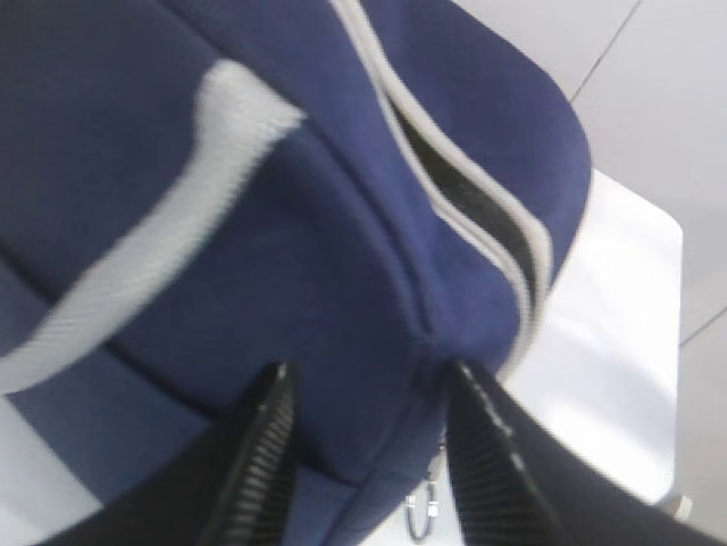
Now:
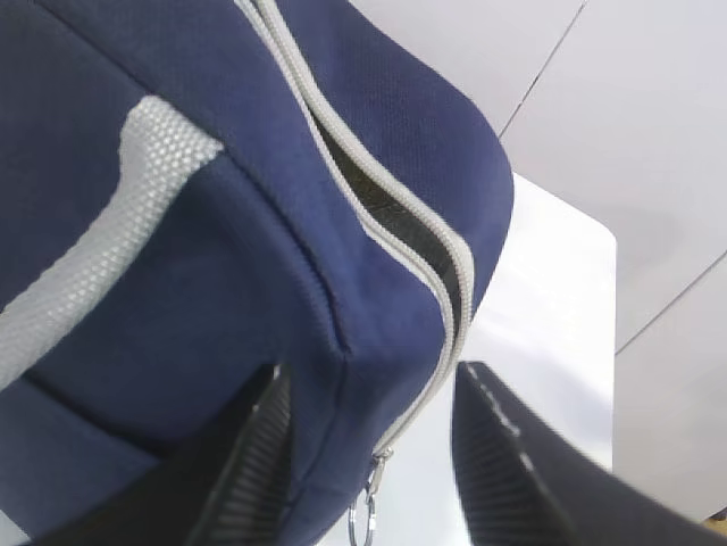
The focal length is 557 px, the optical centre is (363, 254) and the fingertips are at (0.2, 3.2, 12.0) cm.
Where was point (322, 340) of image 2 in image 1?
[402, 320]
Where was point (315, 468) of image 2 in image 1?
[388, 450]
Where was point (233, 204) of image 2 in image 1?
[313, 175]
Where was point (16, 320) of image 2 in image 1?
[93, 287]
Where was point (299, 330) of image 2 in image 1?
[378, 308]
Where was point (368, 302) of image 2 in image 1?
[444, 283]
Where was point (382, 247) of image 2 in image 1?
[454, 229]
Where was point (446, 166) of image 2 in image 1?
[521, 144]
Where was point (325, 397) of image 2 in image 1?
[403, 379]
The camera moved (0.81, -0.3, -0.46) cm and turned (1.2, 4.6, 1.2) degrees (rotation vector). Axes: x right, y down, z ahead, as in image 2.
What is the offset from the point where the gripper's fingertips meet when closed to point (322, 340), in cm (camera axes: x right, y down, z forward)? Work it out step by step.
Match in image 1: (402, 320)
Lens distortion: small
Without the rotation = (402, 320) rotated by (-1.2, -4.6, -1.2) degrees = (359, 331)
Parallax in x = 359 - 322 = 37 px
Pixels from centre = 359 - 363 = -4 px
Depth = (focal length * move right - pixels from centre * move ahead) / parallax = (557 * 0.81 - (-4) * (-0.46)) / 37 = (451.17 - 1.84) / 37 = 449.33 / 37 = 12.1 cm
Right of the camera = (x - centre x) * depth / focal length = (322 - 363) * 12.1 / 557 = -0.9 cm
Down from the camera = (y - centre y) * depth / focal length = (340 - 254) * 12.1 / 557 = 1.9 cm
From the fingertips = (right, down, depth) - fingertips = (-0.9, 1.9, 12.1) - (0.2, 3.2, 12.0) = (-1.1, -1.3, 0.1) cm
Between the fingers? maybe
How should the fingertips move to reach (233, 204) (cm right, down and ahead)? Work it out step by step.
Match in image 1: (313, 175)
Lens distortion: small
Without the rotation = (313, 175) rotated by (-1.2, -4.6, -1.2) degrees = (266, 188)
Parallax in x = 266 - 233 = 33 px
Pixels from centre = 266 - 363 = -97 px
Depth = (focal length * move right - pixels from centre * move ahead) / parallax = (557 * 0.81 - (-97) * (-0.46)) / 33 = (451.17 - 44.62) / 33 = 406.55 / 33 = 12.3 cm
Right of the camera = (x - centre x) * depth / focal length = (233 - 363) * 12.3 / 557 = -2.9 cm
Down from the camera = (y - centre y) * depth / focal length = (204 - 254) * 12.3 / 557 = -1.1 cm
From the fingertips = (right, down, depth) - fingertips = (-2.9, -1.1, 12.3) - (0.2, 3.2, 12.0) = (-3.1, -4.3, 0.3) cm
Between the fingers? no
